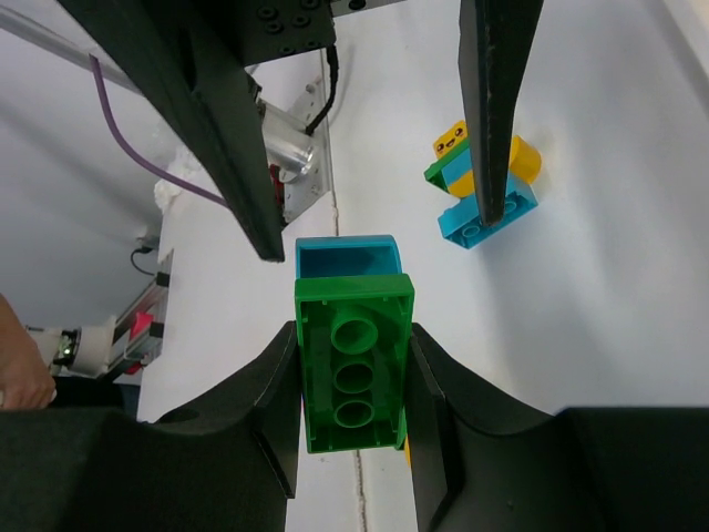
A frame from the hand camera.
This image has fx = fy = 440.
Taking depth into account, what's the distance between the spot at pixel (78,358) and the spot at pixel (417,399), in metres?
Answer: About 1.091 m.
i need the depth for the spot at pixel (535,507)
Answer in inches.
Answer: The depth is 1.8 in.
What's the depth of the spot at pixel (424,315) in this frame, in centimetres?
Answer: The spot at pixel (424,315) sits about 35.8 cm away.
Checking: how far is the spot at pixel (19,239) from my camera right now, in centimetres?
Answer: Depth: 112.8 cm.
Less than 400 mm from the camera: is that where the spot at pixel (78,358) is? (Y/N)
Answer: N
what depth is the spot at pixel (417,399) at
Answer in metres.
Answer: It's 0.108 m away.
